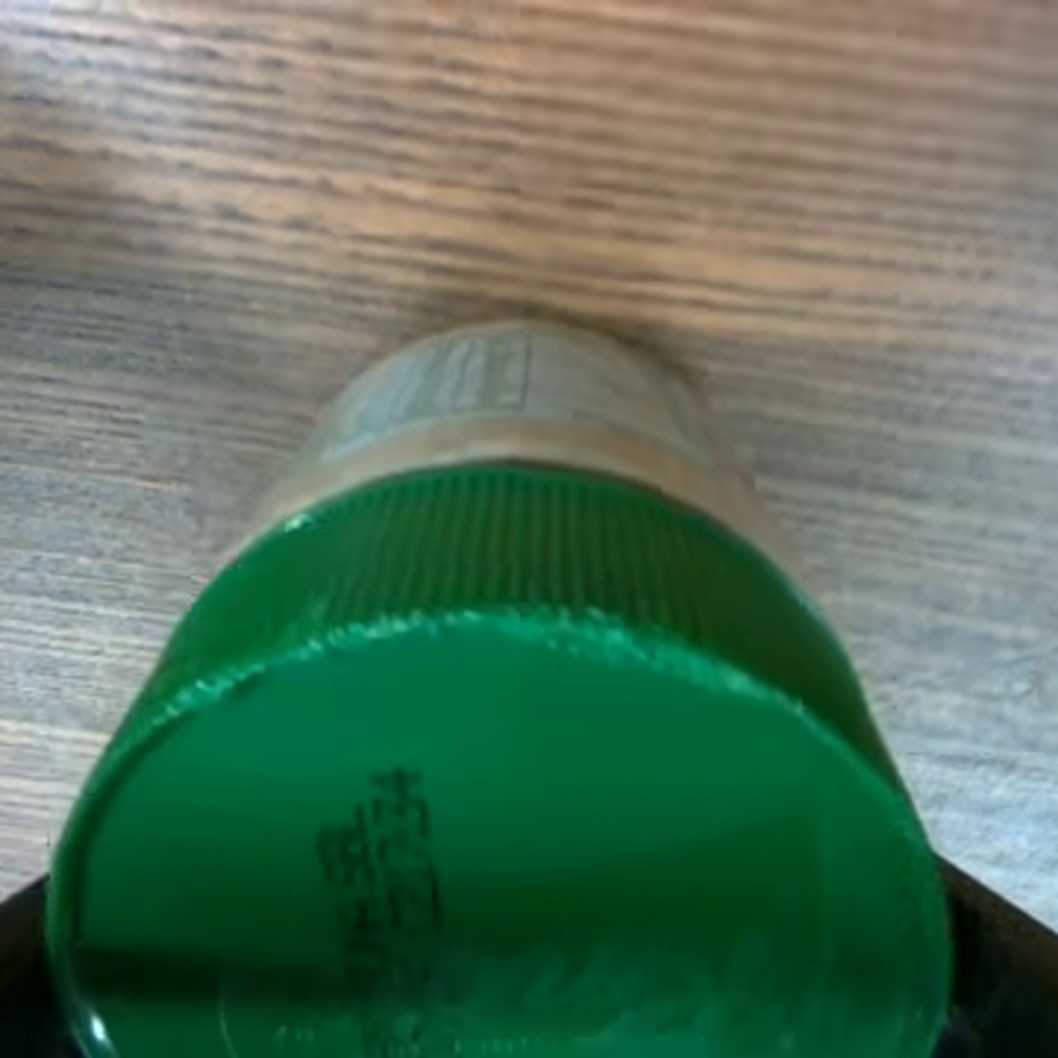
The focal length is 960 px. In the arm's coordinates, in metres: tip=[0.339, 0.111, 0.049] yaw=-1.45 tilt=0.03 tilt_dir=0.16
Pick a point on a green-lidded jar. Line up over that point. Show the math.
Green-lidded jar: pixel (498, 821)
Going straight down, the gripper lands at: (513, 597)
Gap right in the picture ≈ -0.001 m
Gap up in the picture ≈ 0.028 m (measured parallel to the ground, though from here the point appears below the landing spot)
Picture right, in the arm's axes = (cos(yaw), sin(yaw)) = (cos(-1.45), sin(-1.45)) = (0.121, -0.993)
Picture up, in the arm's axes = (-sin(yaw), cos(yaw)) = (0.993, 0.121)
Move = gap right * picture right + gap up * picture up = -0.001 * (0.121, -0.993) + 0.028 * (0.993, 0.121) = (0.028, 0.004) m
New position = tip + move = (0.339, 0.111) + (0.028, 0.004) = (0.367, 0.115) m
Distance to move = sqrt(0.028^2 + 0.004^2) = 0.028 m
Lined up to begin with (within 0.02 m)? 0.028 >= 0.02, so no
